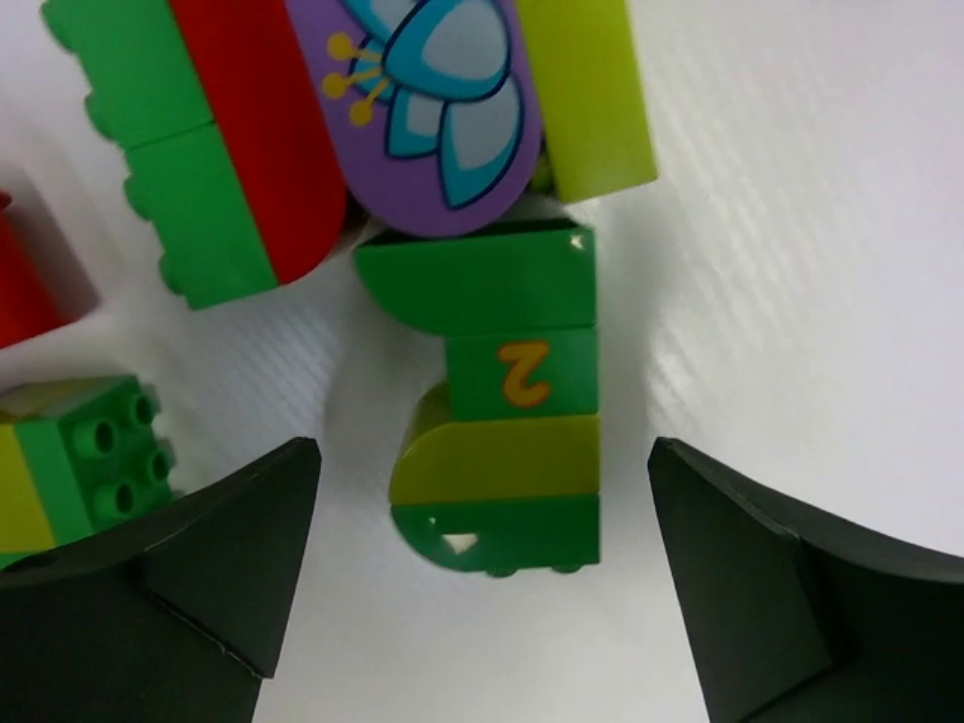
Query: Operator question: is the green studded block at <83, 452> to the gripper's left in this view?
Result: yep
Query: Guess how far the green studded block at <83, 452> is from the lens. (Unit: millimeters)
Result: 130 millimetres
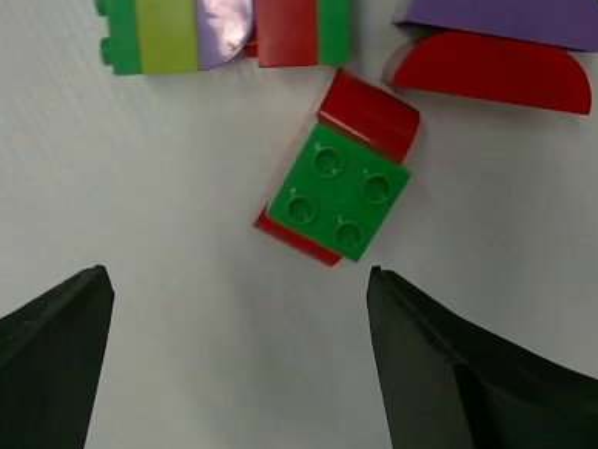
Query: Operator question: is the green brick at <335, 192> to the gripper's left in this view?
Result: nope
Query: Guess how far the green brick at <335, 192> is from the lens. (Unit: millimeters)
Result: 175 millimetres
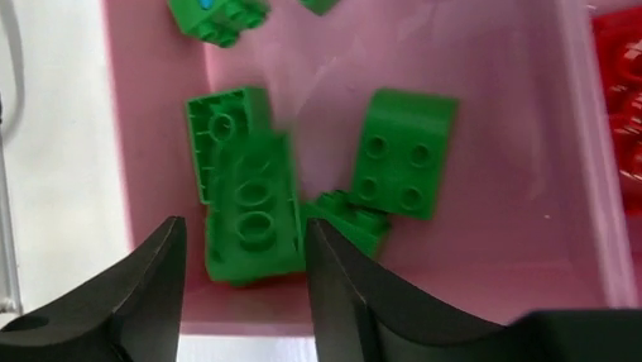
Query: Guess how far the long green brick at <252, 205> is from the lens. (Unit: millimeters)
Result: 181 millimetres
